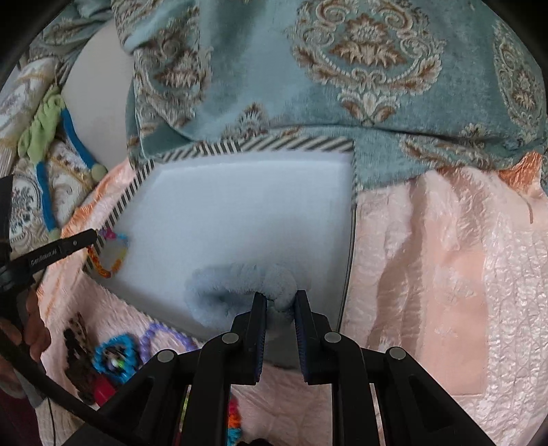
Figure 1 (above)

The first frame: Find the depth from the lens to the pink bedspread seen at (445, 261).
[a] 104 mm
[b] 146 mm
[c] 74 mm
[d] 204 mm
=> [b] 146 mm
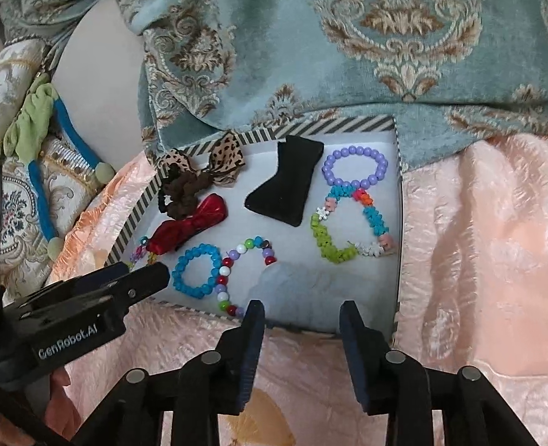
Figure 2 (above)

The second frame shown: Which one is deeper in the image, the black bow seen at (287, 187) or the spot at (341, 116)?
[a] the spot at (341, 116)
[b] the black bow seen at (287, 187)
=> [a] the spot at (341, 116)
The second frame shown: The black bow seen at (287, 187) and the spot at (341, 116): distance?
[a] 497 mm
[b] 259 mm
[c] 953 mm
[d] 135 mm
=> [d] 135 mm
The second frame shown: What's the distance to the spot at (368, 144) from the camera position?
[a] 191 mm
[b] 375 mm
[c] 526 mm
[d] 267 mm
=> [d] 267 mm
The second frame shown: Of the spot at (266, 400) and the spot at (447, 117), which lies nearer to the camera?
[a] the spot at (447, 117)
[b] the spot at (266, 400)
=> [b] the spot at (266, 400)
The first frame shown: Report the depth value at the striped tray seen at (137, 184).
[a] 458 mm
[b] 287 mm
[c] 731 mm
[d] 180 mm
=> [b] 287 mm
